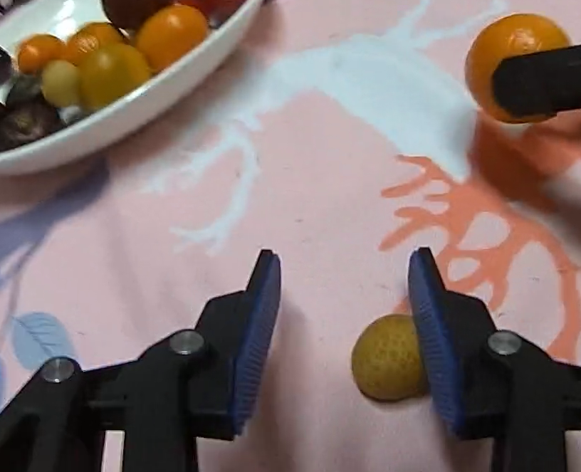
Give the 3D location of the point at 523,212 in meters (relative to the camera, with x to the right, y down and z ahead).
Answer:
(0.086, -0.006, 0.146)

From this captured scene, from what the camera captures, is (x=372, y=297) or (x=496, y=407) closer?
(x=496, y=407)

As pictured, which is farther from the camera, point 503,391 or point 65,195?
point 65,195

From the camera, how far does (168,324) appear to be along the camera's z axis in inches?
6.04

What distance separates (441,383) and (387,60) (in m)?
0.17

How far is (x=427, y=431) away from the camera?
0.11 m

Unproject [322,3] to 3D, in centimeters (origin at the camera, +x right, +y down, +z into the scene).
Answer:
(1.8, -14.9, 25.3)

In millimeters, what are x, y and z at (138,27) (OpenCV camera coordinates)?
(-90, -113, 217)

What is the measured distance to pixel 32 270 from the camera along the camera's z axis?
0.18m

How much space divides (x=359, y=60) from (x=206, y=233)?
12.0cm

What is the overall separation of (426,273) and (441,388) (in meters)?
0.04

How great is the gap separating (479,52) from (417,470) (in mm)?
134

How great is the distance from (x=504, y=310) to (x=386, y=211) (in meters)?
0.06

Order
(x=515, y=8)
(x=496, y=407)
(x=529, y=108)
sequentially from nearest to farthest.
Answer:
(x=496, y=407) → (x=529, y=108) → (x=515, y=8)

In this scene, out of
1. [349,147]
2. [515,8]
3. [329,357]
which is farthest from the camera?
[515,8]

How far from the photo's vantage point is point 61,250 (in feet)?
0.60

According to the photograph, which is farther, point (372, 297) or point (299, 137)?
point (299, 137)

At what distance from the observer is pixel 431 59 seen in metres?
0.20

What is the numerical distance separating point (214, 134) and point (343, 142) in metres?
0.06

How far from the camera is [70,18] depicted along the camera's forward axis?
308 mm

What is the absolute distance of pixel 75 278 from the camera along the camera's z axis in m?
0.17

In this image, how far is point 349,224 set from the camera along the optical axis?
0.16 metres

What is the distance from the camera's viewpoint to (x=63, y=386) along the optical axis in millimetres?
73
